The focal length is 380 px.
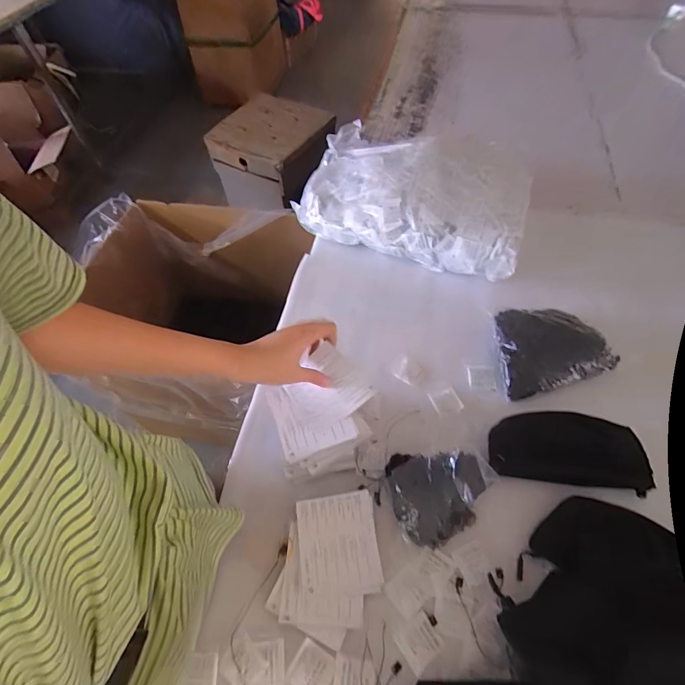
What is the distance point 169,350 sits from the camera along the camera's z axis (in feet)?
1.328

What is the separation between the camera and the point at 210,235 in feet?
3.781

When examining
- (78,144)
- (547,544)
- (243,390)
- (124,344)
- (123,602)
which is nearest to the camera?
(123,602)

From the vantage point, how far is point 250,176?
1.594 meters

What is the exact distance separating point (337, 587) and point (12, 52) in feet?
9.130

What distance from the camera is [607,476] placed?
463 mm

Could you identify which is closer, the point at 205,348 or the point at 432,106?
the point at 205,348

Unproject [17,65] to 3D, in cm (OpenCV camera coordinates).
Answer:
(-165.0, -140.4, 193.9)

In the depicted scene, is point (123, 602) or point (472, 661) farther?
point (472, 661)

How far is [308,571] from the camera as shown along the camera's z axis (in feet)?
1.421

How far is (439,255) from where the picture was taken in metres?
0.659

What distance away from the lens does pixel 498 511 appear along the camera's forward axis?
1.542 ft

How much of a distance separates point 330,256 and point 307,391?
333 mm

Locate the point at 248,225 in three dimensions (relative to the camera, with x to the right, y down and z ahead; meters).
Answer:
(-0.262, -0.326, 1.068)

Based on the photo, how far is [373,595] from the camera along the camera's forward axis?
1.397 ft

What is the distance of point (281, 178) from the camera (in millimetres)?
1518

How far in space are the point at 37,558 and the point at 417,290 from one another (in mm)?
593

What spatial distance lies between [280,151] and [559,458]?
1.425 meters

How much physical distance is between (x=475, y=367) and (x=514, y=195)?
309 mm

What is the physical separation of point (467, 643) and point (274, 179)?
5.069 ft

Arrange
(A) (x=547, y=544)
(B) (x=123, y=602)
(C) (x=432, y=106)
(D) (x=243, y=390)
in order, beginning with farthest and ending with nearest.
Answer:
1. (C) (x=432, y=106)
2. (D) (x=243, y=390)
3. (A) (x=547, y=544)
4. (B) (x=123, y=602)

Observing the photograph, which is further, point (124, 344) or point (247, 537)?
point (247, 537)

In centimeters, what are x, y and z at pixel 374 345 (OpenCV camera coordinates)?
(5.3, 0.6, 62.5)
